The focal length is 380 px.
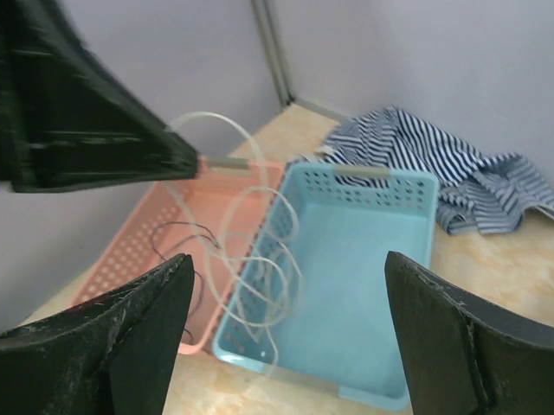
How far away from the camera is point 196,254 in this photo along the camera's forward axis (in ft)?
1.97

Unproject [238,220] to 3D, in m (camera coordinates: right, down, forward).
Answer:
(-0.063, 0.021, 0.625)

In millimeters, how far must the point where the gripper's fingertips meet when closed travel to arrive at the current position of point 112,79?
122

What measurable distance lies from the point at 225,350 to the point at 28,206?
412mm

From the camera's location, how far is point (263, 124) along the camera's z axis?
2.789 feet

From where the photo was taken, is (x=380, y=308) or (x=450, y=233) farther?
(x=450, y=233)

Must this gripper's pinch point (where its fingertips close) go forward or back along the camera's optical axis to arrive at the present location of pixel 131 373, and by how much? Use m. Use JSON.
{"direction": "back", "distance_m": 0.055}

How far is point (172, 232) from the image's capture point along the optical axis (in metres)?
0.64

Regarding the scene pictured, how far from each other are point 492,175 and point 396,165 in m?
0.14

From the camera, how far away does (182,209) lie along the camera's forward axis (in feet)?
2.20

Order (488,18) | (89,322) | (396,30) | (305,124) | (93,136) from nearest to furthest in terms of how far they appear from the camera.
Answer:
(89,322) < (93,136) < (488,18) < (396,30) < (305,124)

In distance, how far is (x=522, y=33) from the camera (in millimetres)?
422

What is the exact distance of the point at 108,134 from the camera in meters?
0.18

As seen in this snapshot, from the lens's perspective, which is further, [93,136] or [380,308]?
[380,308]

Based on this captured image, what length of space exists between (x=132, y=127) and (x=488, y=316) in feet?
0.56

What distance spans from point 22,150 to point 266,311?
1.276 ft

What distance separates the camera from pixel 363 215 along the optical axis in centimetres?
56.6

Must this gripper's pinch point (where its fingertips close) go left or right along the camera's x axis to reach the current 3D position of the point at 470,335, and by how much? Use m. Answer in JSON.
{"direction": "right", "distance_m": 0.036}

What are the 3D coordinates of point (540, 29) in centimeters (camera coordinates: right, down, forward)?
(30.1, -20.4, 40.7)

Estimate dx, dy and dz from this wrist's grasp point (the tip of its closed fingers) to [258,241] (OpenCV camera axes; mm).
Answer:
(-28, 22, 334)

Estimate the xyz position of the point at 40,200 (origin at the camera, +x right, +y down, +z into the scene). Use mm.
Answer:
(-370, -11, 605)

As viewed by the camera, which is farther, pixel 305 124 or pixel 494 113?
pixel 305 124

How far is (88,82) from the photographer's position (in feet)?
0.56

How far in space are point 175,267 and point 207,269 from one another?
1.478 feet

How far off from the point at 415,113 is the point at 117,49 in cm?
48.6

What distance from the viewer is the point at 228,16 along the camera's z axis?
0.68 metres

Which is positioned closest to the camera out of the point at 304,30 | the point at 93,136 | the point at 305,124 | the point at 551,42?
the point at 93,136
